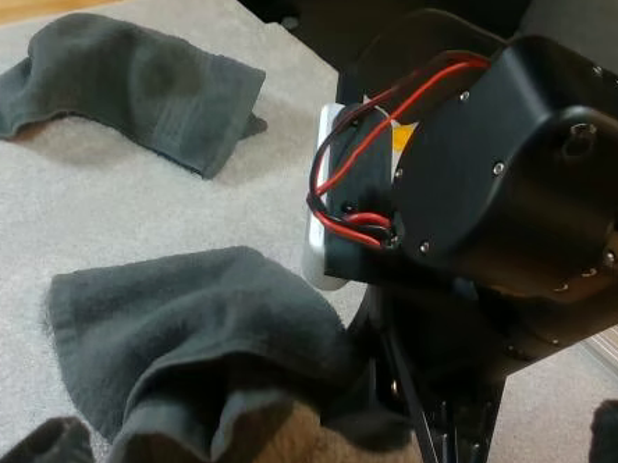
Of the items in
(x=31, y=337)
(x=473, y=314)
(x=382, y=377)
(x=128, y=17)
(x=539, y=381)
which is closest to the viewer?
(x=473, y=314)

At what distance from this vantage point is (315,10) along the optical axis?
1450 millimetres

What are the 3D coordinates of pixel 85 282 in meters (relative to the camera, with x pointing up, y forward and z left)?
(-0.034, 0.553, 0.146)

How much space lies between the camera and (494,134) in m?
0.243

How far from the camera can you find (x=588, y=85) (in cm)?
24.2

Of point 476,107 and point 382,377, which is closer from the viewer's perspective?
point 476,107

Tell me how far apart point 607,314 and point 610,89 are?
0.073 m

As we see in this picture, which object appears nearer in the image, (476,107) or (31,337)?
(476,107)

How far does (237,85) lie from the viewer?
73.1cm

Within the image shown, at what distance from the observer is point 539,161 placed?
231 mm

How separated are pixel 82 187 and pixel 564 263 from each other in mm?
475

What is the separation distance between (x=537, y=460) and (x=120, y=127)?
417mm

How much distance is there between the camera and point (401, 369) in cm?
33.6

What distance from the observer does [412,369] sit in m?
0.335

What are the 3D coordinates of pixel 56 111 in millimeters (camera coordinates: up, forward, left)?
(94, 674, 199)

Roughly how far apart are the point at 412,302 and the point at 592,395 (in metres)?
0.386

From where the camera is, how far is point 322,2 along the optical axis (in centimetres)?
148.1

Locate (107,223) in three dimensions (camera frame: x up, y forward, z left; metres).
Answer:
(0.006, 0.632, 0.149)

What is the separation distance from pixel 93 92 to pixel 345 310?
0.267m

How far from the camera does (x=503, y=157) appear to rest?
0.236 m

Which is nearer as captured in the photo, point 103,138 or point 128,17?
point 103,138

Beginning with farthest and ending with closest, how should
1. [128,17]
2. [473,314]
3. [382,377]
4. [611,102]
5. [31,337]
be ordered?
[128,17] > [31,337] > [382,377] > [473,314] > [611,102]

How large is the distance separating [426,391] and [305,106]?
52.4 cm
